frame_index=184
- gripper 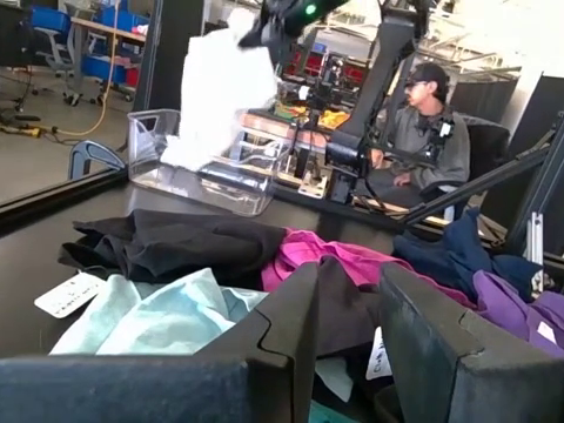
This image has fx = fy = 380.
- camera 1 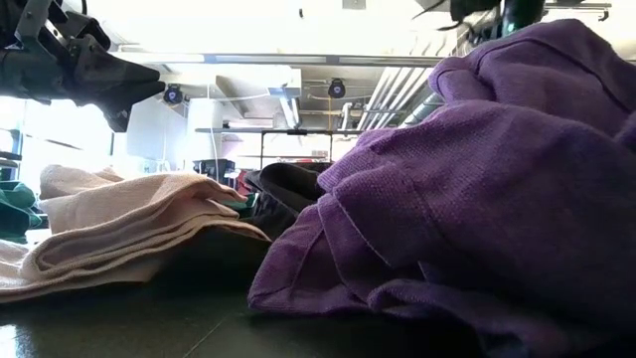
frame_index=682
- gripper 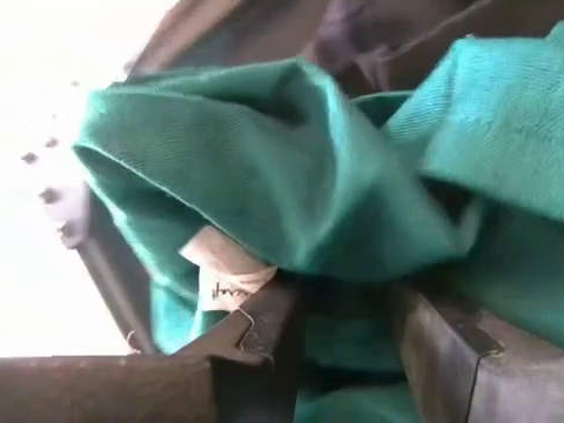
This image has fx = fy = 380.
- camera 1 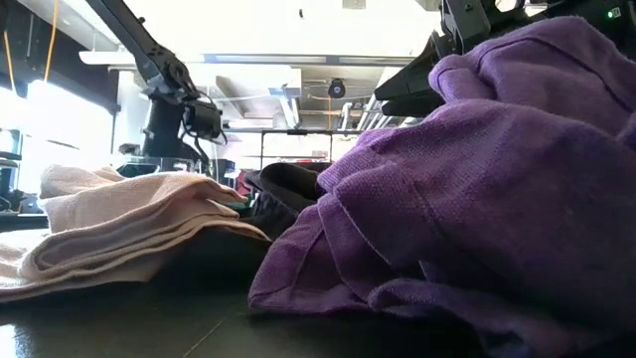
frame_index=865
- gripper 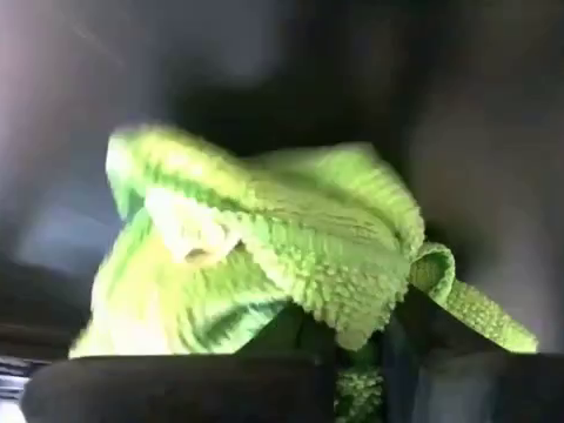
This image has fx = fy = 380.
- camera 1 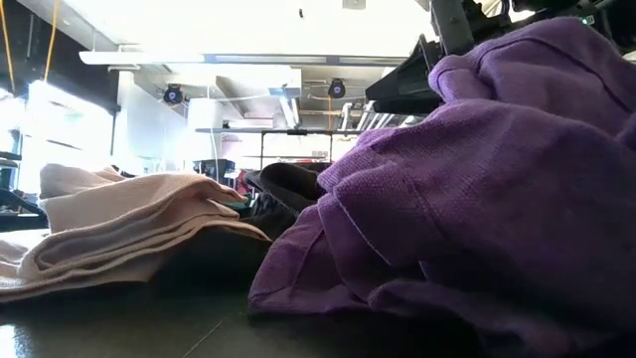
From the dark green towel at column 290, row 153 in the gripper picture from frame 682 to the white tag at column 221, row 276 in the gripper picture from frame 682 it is 33 mm.
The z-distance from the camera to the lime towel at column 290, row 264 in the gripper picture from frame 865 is 71 mm.
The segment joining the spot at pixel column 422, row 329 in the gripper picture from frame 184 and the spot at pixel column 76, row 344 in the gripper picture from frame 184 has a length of 264 mm.
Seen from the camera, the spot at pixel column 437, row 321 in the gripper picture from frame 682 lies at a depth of 71 mm.
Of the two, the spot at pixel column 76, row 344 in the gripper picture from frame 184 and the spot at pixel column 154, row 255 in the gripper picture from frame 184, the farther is the spot at pixel column 154, row 255 in the gripper picture from frame 184.
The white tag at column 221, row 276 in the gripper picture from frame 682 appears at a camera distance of 90 mm.
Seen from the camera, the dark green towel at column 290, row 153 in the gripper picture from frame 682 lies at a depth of 87 mm.
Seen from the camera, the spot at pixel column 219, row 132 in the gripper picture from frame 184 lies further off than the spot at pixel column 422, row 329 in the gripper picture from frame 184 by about 533 mm.
